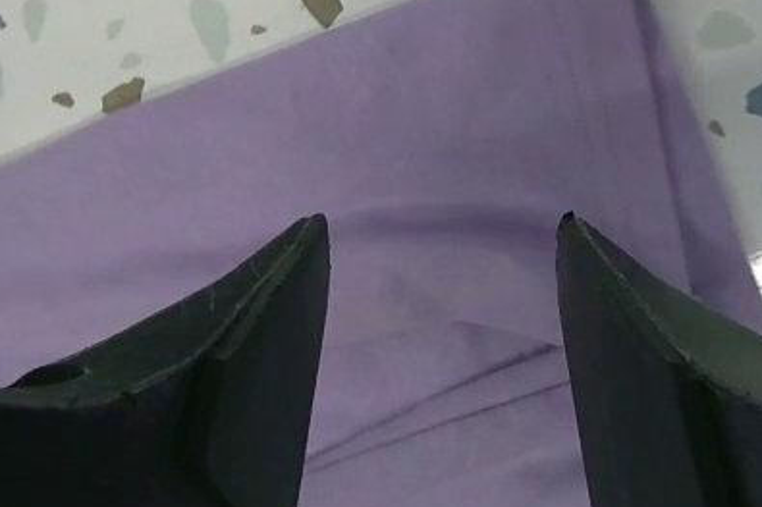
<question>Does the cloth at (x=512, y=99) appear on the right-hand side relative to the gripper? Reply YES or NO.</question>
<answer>YES</answer>
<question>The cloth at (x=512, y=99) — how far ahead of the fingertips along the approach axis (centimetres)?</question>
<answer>6.7</answer>
